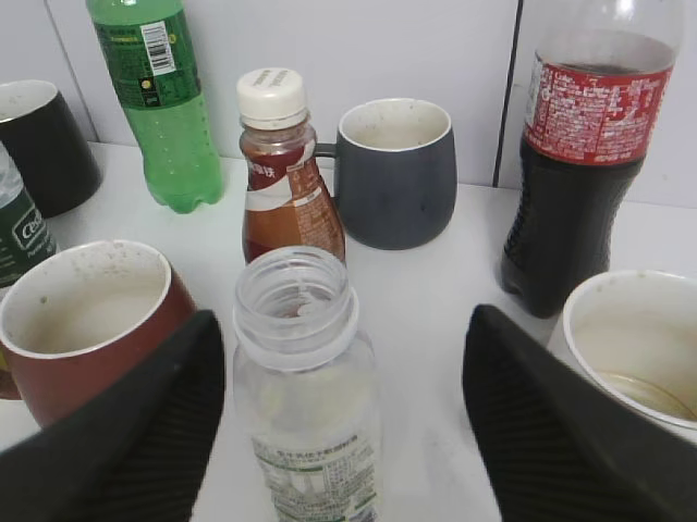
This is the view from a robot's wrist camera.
> Tell me the distance from the camera to the grey mug @ 394,171. I need it in centimeters.
33.3 centimetres
> how far away is the spot at pixel 534,385 from the camera in this shot
I need it in centimeters.
8.7 centimetres
> Depth estimate for the spot at pixel 279,343, please. I need it in centimeters.
15.5 centimetres
> I need to know if the spot at pixel 454,224 is closer than 65 centimetres to the camera. True or false?
true
